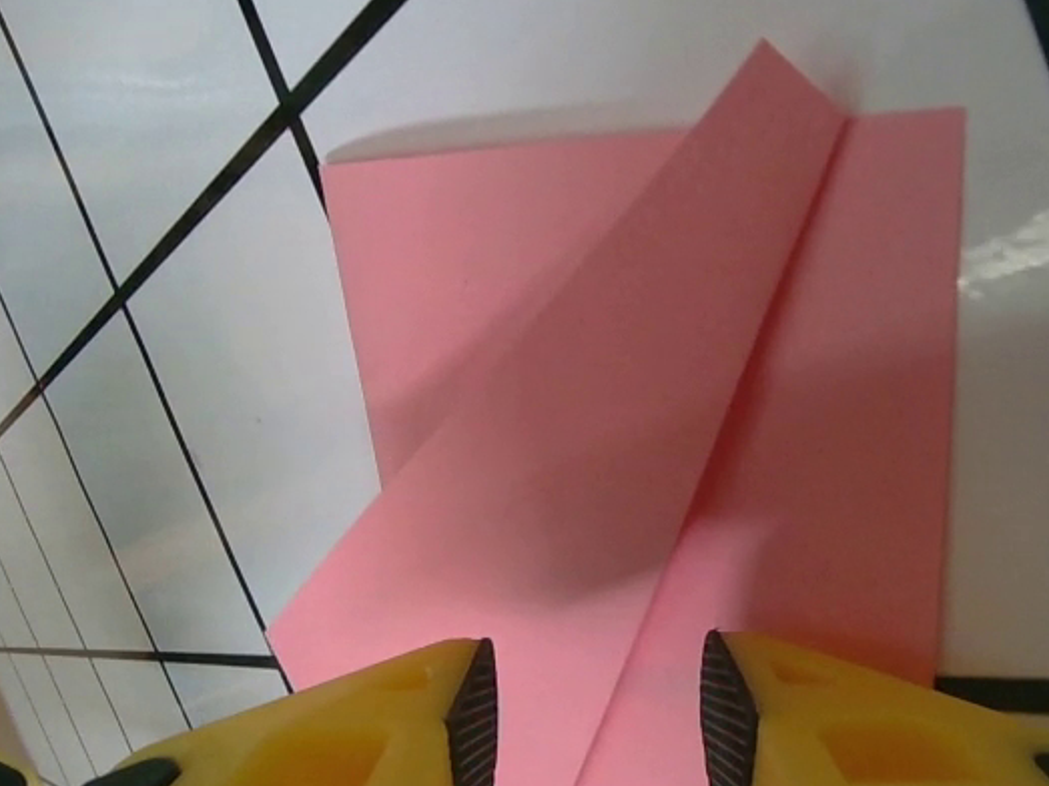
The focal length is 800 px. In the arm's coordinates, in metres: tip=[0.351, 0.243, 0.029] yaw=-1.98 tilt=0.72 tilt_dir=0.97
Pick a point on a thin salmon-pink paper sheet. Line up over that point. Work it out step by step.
Thin salmon-pink paper sheet: at (612, 345)
Where the gripper would land: (680, 611)
Offset right in the picture ≈ -0.010 m
Offset up in the picture ≈ 0.035 m
Picture right, in the arm's axes = (cos(yaw), sin(yaw)) = (cos(-1.98), sin(-1.98)) = (-0.398, -0.917)
Picture up, in the arm's axes = (-sin(yaw), cos(yaw)) = (0.917, -0.398)
Move = offset right × picture right + offset up × picture up = -0.010 × (-0.398, -0.917) + 0.035 × (0.917, -0.398) = (0.036, -0.005) m
Target = tip + move = (0.351, 0.243) + (0.036, -0.005) = (0.387, 0.238) m
Distance to move = √(0.036² + (-0.005)²) = 0.036 m
Lined up before moving (within 0.02 m)? 0.036 ≥ 0.02, so no
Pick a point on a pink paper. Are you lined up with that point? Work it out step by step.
Pink paper: at (813, 544)
Where the gripper would land: (680, 611)
Offset right in the picture ≈ 0.017 m
Offset up in the picture ≈ 0.016 m
Picture right, in the arm's axes = (cos(yaw), sin(yaw)) = (cos(-1.98), sin(-1.98)) = (-0.398, -0.917)
Picture up, in the arm's axes = (-sin(yaw), cos(yaw)) = (0.917, -0.398)
Move = offset right × picture right + offset up × picture up = 0.017 × (-0.398, -0.917) + 0.016 × (0.917, -0.398) = (0.008, -0.022) m
Target = tip + move = (0.351, 0.243) + (0.008, -0.022) = (0.359, 0.221) m
Distance to move = √(0.008² + (-0.022)²) = 0.023 m
Lined up (within 0.02 m)? 0.023 ≥ 0.02, so no
